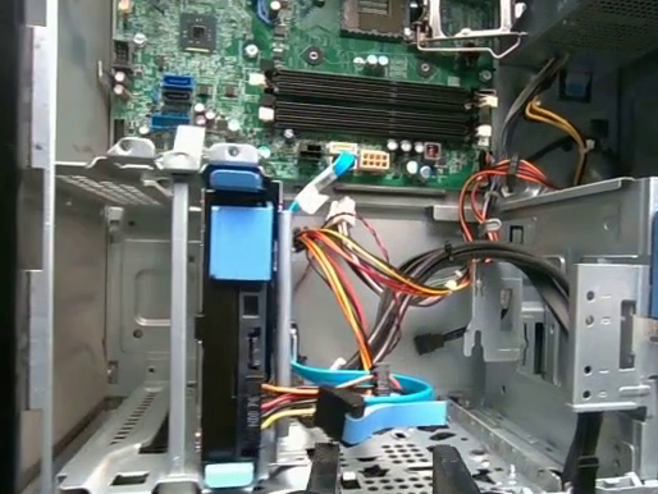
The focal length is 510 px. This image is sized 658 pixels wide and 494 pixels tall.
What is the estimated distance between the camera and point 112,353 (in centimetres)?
32.2

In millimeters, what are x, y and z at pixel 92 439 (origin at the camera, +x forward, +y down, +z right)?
(221, 84, -102)

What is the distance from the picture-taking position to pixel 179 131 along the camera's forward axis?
0.264 metres

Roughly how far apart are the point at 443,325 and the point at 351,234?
0.093 metres

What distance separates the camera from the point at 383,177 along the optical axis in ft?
1.109

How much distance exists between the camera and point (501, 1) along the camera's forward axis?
0.328 meters

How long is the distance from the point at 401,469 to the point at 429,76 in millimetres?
249

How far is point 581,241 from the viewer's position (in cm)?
24.7

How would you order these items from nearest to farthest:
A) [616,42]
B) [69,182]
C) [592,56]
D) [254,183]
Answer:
[254,183], [69,182], [616,42], [592,56]

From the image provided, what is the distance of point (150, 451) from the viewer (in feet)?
0.705

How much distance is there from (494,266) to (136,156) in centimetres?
21.2

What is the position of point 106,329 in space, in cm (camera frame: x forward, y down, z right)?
(32.1, 5.2, -13.8)

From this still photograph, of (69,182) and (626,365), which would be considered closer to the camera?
(626,365)

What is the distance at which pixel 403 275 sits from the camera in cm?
27.3

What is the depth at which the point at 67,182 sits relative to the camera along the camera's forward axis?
0.224 m

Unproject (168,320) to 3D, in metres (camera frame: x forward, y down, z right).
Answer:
(0.329, 0.048, -0.103)

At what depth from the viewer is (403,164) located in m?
0.337

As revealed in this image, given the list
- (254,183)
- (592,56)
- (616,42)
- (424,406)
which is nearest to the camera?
(424,406)

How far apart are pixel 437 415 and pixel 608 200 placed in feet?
0.465

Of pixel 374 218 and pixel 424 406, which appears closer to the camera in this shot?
pixel 424 406

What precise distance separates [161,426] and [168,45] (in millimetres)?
223

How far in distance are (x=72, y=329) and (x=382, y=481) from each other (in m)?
0.168

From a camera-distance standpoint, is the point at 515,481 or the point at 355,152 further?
the point at 355,152
